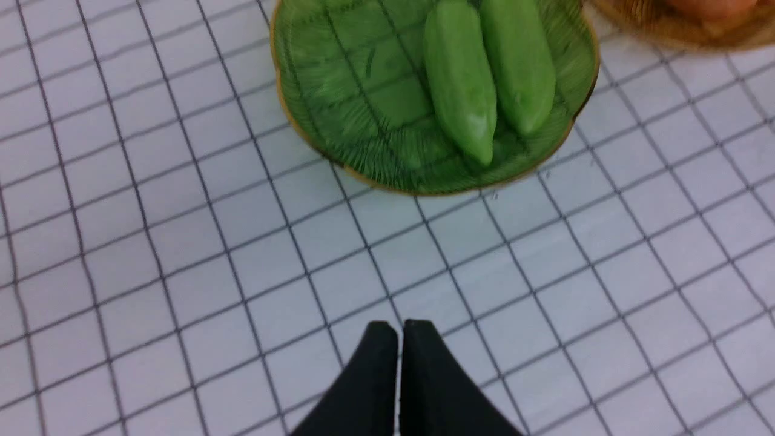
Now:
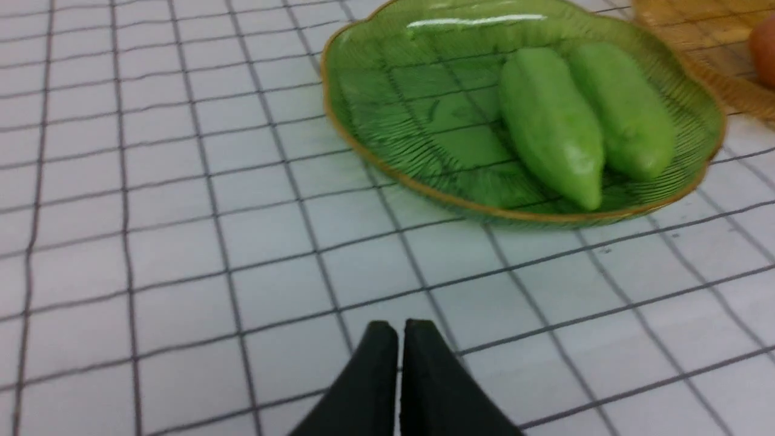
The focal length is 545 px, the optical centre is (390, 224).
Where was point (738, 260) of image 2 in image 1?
[595, 191]
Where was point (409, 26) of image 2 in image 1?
out of view
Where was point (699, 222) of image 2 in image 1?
[571, 161]
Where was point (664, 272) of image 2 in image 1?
[540, 209]
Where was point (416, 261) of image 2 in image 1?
[364, 225]
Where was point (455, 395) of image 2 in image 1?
on the gripper
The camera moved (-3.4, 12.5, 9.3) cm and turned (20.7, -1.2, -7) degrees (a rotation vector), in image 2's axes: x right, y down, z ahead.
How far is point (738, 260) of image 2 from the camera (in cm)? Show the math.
Same point in image 1: (595, 191)
Lens distortion: small
Without the rotation = (595, 191) rotated by (-20.7, 1.2, 7) degrees = (610, 422)
Disparity in y = 422 - 260 = 162 px
Pixels from centre = 422 - 224 = 198 px
Depth = (focal length · move down - pixels from centre · move ahead) / disparity = (545 · 12.5 - 198 · 9.3) / 162 = (6812.5 - 1841.4) / 162 = 4971.1 / 162 = 30.7 cm
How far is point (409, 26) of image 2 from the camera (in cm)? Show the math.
Same point in image 1: out of view, so can't triangulate
Estimated depth ≈ 40.7 cm
